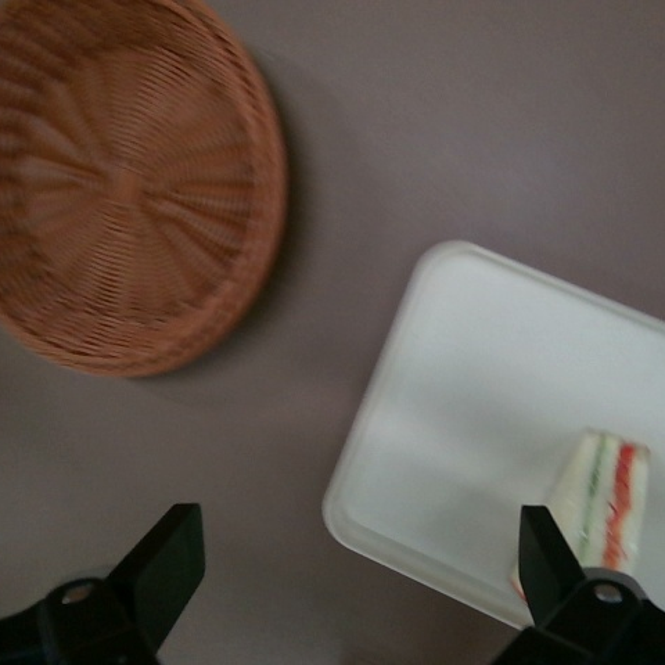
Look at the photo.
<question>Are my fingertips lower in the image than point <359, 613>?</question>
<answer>No</answer>
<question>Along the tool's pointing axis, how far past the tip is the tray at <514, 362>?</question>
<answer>24.8 cm</answer>
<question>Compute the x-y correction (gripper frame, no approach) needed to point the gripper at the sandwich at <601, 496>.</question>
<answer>15.9 cm right, 10.2 cm down</answer>
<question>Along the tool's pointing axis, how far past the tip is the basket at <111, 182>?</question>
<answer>29.8 cm</answer>
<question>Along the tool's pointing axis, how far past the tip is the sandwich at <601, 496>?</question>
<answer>22.0 cm</answer>
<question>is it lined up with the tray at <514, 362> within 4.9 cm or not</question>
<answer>No</answer>
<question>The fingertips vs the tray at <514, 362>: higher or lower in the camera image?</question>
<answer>Lower</answer>
